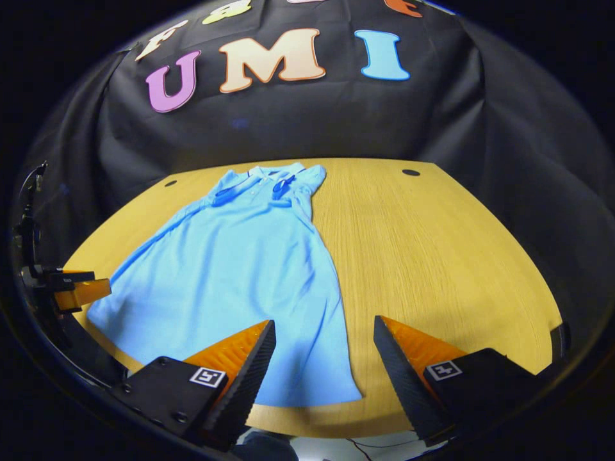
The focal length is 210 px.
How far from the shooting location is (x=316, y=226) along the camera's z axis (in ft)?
1.090

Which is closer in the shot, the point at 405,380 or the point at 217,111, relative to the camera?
the point at 405,380

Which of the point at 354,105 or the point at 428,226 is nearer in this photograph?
the point at 428,226

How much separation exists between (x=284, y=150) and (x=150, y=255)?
21.76 inches

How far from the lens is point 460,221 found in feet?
1.023

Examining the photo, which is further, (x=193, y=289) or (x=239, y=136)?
(x=239, y=136)

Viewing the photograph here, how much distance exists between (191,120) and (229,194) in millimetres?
482

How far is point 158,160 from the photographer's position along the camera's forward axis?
0.622m

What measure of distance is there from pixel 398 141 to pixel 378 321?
27.30 inches

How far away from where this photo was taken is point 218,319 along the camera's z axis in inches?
7.86

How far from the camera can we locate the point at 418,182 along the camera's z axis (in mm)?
465

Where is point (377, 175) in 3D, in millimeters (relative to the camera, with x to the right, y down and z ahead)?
(186, -172, 514)

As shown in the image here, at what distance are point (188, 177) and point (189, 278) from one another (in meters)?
0.571

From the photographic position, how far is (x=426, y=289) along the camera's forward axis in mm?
207

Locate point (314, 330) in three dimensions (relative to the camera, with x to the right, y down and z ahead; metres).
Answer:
(0.005, 0.114, 0.183)

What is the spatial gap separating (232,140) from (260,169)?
0.714ft

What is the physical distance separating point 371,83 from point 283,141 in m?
0.381

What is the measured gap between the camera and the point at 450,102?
0.470 metres

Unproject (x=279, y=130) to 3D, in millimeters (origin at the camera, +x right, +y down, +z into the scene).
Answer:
(-98, -377, 607)

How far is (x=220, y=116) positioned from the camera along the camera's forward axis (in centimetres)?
56.6

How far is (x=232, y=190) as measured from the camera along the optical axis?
1.426ft

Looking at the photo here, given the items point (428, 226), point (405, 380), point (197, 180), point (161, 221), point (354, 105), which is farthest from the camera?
point (197, 180)

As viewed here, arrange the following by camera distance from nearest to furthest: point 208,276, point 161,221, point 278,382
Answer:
point 278,382 → point 208,276 → point 161,221
